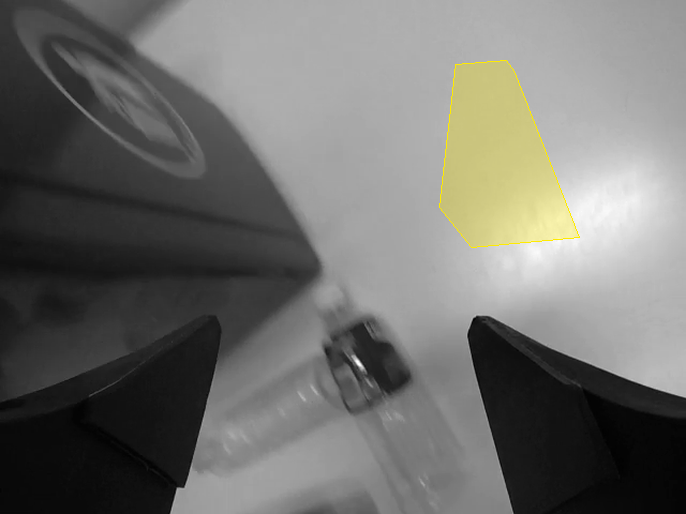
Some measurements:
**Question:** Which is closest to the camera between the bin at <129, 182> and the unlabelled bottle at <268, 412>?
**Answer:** the bin

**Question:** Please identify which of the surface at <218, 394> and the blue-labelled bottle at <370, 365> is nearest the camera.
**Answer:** the blue-labelled bottle at <370, 365>

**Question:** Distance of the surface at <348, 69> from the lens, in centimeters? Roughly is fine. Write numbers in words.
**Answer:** forty-four centimetres

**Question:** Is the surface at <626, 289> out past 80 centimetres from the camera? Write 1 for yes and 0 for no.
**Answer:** 0

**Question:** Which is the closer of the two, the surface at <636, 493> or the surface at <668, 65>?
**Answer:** the surface at <636, 493>

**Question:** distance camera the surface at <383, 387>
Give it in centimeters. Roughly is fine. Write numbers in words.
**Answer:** thirty-six centimetres

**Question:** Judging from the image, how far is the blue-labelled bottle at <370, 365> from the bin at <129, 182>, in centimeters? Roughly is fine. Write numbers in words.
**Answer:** twenty-three centimetres

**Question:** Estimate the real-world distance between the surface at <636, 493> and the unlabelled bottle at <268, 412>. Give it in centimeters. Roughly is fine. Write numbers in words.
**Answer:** forty-three centimetres

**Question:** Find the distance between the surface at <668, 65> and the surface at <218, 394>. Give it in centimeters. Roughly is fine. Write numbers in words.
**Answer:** fifty-three centimetres

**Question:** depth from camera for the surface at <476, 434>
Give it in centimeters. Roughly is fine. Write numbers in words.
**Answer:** thirty-eight centimetres

